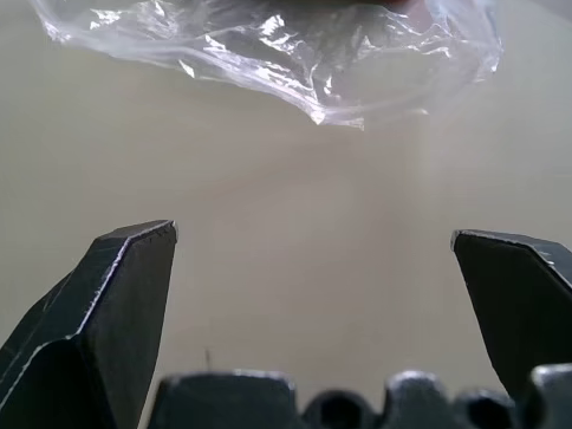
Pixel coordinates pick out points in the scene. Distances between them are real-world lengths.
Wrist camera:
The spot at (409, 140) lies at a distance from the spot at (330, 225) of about 5.2 centimeters.
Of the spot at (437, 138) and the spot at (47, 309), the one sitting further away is the spot at (437, 138).
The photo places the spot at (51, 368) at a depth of 5.7 centimeters.
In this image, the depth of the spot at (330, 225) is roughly 16.6 centimeters.
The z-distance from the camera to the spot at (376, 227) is 16.3 centimeters.
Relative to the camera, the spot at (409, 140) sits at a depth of 18.8 centimeters.
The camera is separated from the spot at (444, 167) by 17.8 centimeters.
